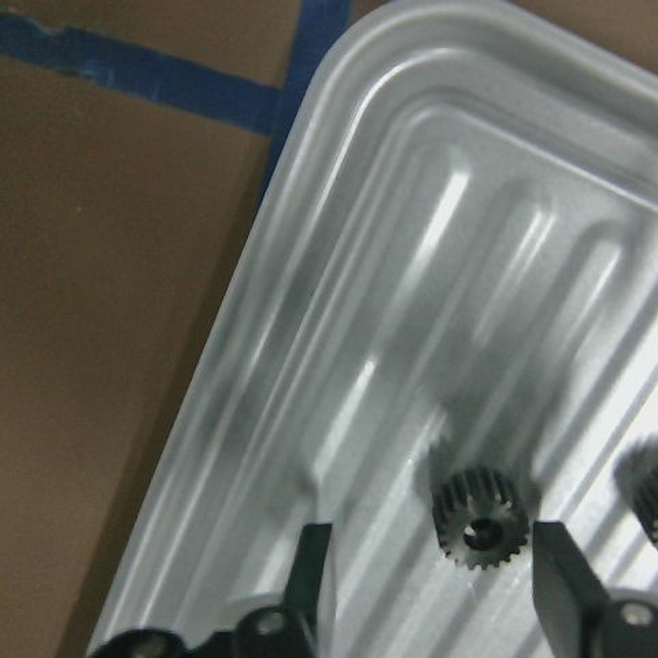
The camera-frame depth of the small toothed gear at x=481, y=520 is 5.8 in.
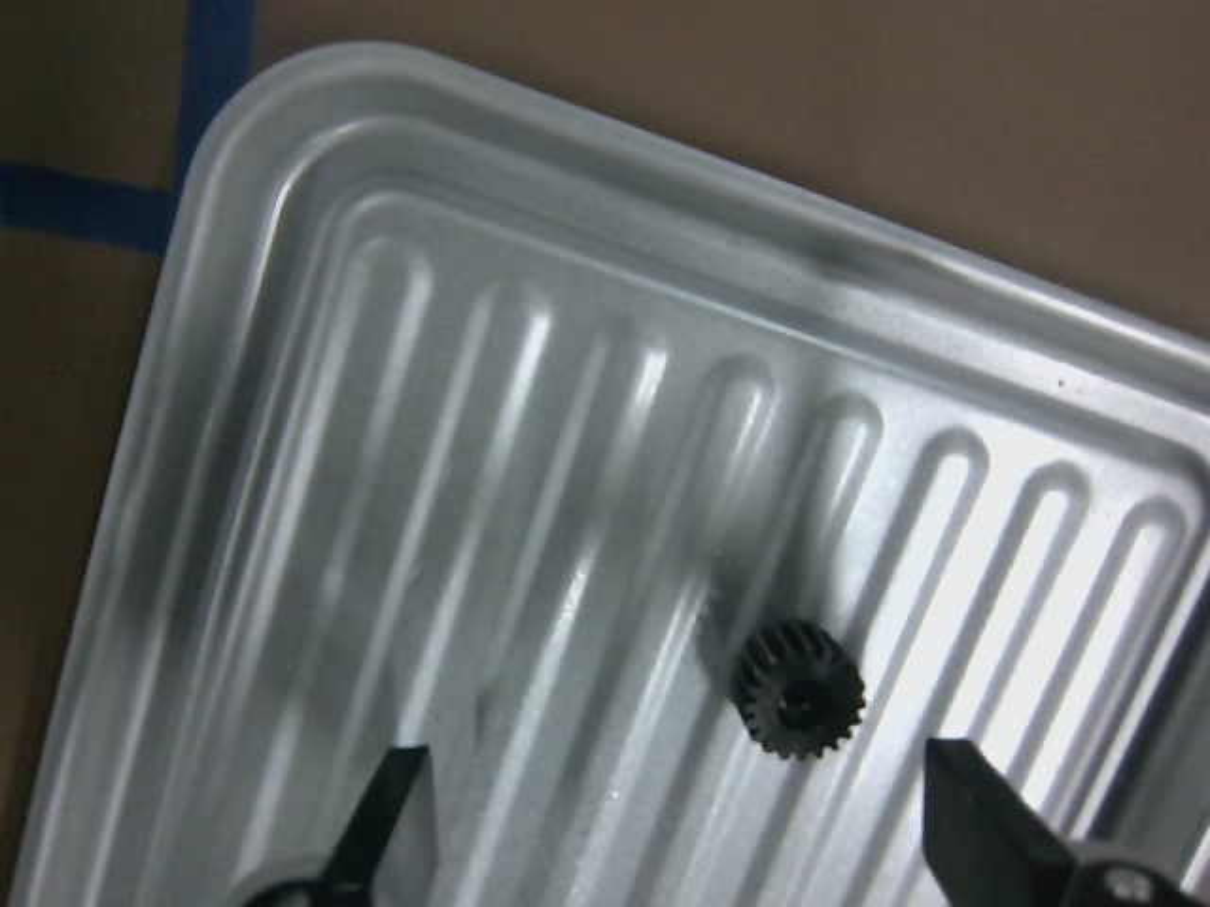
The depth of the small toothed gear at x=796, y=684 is 5.8 in.
